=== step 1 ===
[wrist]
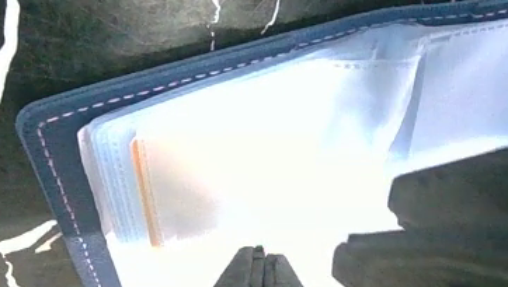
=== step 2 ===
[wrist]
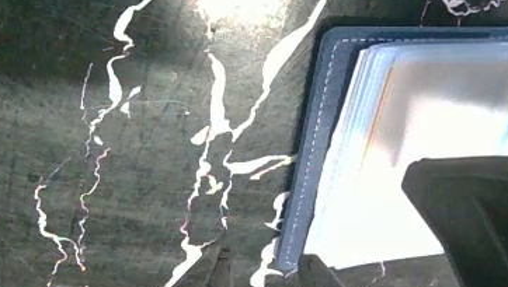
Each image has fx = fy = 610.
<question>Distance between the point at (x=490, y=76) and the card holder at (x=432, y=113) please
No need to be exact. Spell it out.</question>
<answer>twenty-three millimetres</answer>
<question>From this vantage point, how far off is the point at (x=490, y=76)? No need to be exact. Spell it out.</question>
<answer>two hundred nine millimetres</answer>
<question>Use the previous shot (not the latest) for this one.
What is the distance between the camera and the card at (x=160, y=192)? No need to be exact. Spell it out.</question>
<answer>one hundred forty-one millimetres</answer>
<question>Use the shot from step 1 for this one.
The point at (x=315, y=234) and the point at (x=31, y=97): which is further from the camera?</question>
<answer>the point at (x=315, y=234)</answer>
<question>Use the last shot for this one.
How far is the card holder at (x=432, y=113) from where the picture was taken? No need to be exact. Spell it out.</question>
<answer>two hundred twelve millimetres</answer>
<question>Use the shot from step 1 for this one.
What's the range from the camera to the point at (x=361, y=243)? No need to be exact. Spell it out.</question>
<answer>one hundred thirty-four millimetres</answer>
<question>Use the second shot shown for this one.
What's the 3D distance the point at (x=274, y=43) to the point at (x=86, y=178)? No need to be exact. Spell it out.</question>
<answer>seventy-three millimetres</answer>
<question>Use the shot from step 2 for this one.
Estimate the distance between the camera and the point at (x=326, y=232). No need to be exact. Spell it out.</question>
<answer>two hundred thirty-three millimetres</answer>
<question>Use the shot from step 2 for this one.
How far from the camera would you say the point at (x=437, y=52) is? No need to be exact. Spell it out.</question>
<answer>one hundred ninety-seven millimetres</answer>
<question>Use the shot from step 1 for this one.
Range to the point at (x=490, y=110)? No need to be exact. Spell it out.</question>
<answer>one hundred fifty-three millimetres</answer>
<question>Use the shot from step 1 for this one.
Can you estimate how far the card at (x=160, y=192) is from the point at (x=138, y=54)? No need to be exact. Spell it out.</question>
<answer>thirty-five millimetres</answer>
